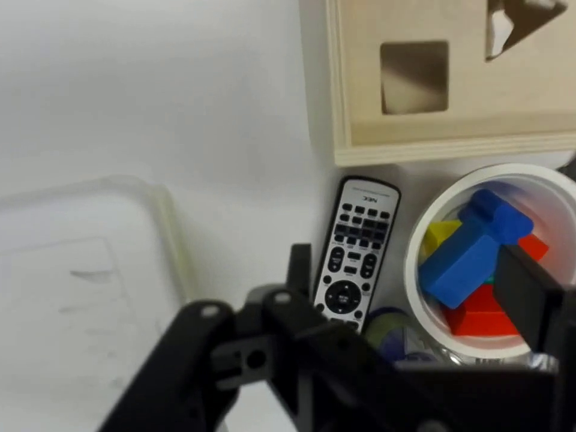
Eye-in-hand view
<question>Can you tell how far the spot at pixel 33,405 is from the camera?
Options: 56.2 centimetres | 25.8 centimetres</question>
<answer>25.8 centimetres</answer>
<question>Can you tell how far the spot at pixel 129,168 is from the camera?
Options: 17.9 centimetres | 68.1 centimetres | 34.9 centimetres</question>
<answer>34.9 centimetres</answer>
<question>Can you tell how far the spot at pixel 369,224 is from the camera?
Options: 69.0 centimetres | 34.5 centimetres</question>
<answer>34.5 centimetres</answer>
